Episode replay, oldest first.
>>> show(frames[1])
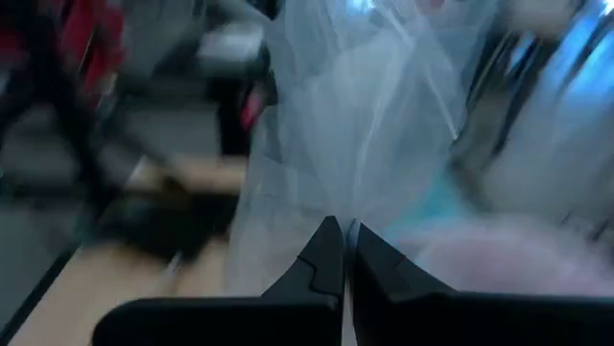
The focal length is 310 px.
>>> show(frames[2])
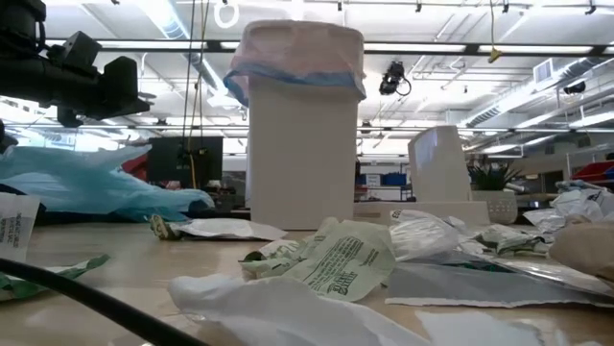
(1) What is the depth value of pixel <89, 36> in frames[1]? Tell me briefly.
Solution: The depth of pixel <89, 36> in frames[1] is 1.918 m.
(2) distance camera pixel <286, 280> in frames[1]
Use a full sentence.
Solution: Along the camera's viewing axis, pixel <286, 280> in frames[1] is 0.062 m out.
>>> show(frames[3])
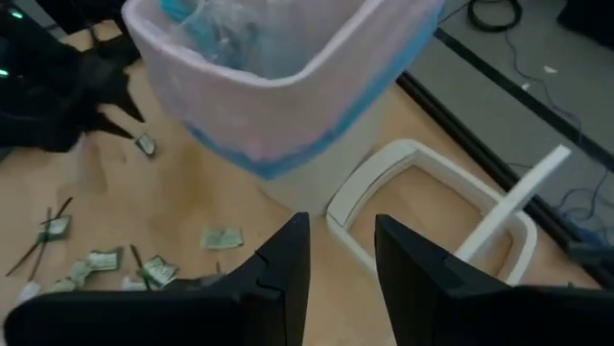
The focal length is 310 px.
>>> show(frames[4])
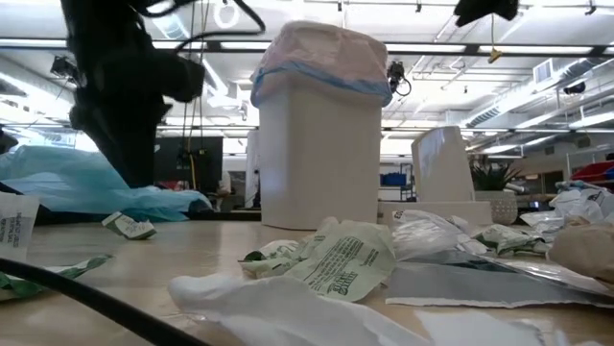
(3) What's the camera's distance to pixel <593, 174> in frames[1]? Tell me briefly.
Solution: The depth of pixel <593, 174> in frames[1] is 2.585 m.
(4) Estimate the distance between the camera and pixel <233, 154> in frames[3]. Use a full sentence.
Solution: The estimated depth of pixel <233, 154> in frames[3] from the camera is 0.262 m.
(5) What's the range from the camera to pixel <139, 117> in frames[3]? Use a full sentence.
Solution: The distance from the camera to pixel <139, 117> in frames[3] is 0.505 m.
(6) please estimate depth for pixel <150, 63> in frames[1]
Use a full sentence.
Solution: Pixel <150, 63> in frames[1] lies at roughly 1.030 m from the camera.
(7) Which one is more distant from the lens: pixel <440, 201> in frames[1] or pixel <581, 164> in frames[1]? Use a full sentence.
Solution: Between pixel <440, 201> in frames[1] and pixel <581, 164> in frames[1], the object deeper in the scene is pixel <581, 164> in frames[1].
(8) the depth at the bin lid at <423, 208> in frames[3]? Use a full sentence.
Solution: The depth of the bin lid at <423, 208> in frames[3] is 0.440 m.
